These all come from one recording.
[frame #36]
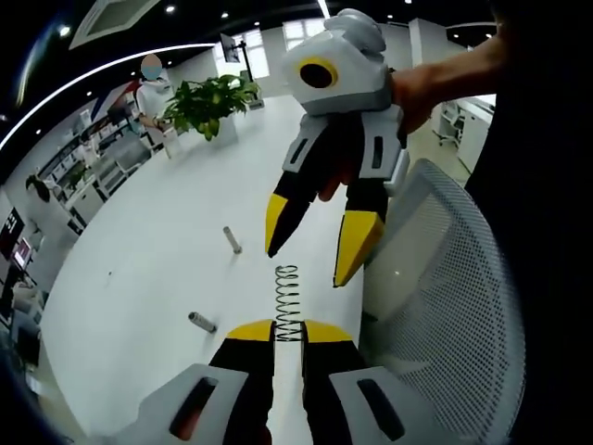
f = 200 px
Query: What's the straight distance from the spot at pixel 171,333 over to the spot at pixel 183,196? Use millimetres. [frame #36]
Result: 403 mm
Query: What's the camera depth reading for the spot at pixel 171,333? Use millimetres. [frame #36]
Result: 244 mm
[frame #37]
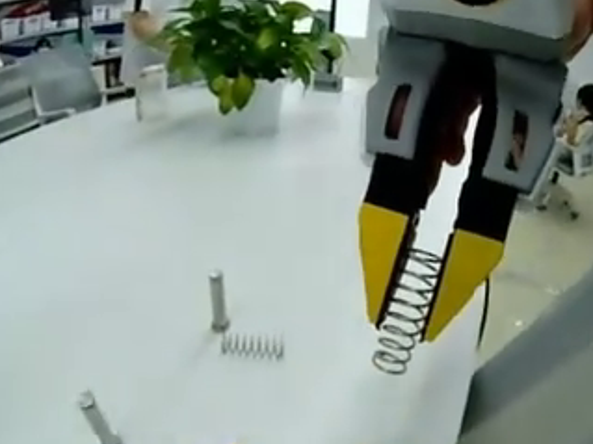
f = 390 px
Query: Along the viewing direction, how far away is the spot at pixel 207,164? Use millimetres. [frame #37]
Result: 682 mm
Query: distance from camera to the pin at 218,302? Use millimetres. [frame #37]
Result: 315 mm
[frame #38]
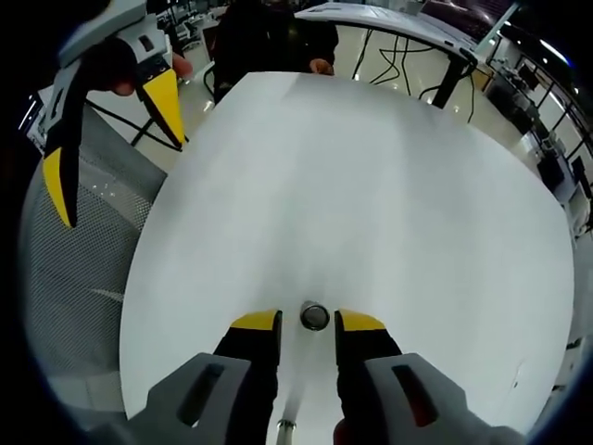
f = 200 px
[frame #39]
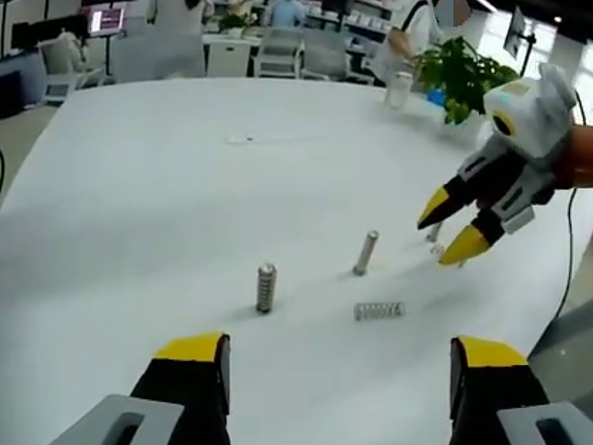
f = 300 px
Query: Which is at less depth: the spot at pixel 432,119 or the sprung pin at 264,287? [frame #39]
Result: the sprung pin at 264,287
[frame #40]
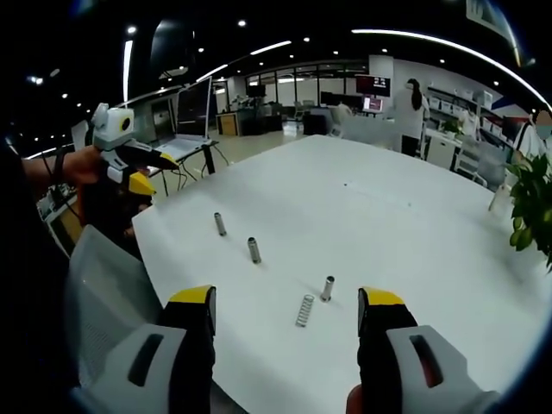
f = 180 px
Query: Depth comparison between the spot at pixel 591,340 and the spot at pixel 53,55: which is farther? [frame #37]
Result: the spot at pixel 53,55
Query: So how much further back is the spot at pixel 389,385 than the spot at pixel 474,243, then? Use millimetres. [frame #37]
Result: 145 mm
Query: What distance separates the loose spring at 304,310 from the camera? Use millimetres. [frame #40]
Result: 252 mm
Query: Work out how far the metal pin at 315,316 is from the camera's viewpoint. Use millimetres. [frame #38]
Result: 143 mm
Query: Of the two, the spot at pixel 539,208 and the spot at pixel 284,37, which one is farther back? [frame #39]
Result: the spot at pixel 284,37
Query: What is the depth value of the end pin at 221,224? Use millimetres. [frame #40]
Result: 386 mm
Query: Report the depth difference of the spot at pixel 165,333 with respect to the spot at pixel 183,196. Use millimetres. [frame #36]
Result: -271 mm
